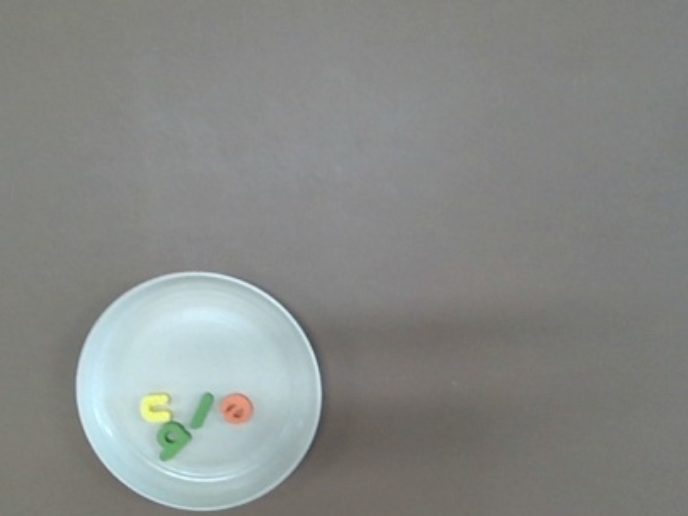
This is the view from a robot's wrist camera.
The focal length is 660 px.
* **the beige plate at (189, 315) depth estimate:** 53.5 centimeters
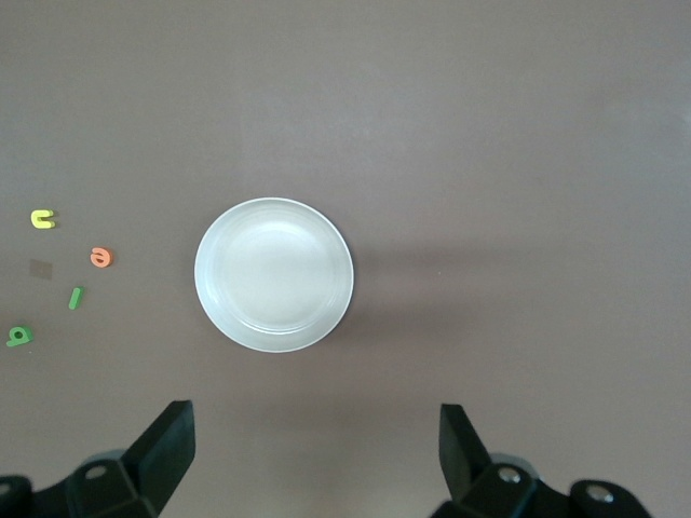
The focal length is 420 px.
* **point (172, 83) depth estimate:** 50.7 centimeters
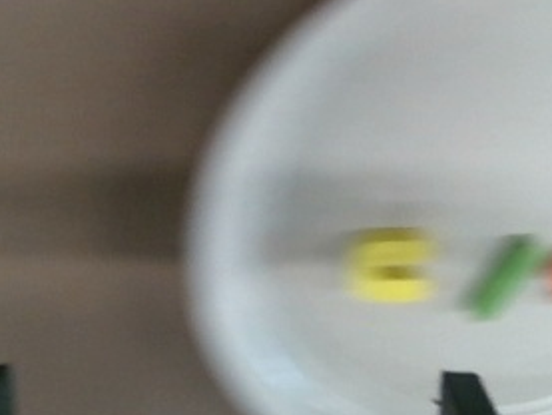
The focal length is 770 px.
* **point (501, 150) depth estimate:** 23.7 centimeters
